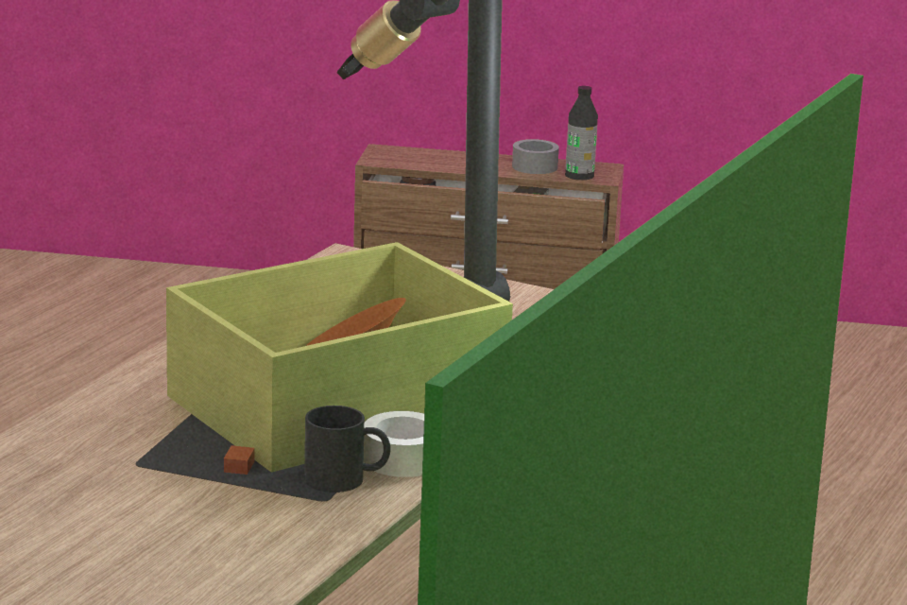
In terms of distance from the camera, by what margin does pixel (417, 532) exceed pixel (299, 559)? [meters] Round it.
1.8
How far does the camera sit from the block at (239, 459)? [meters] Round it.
3.0
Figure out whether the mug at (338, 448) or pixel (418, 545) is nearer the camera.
mug at (338, 448)
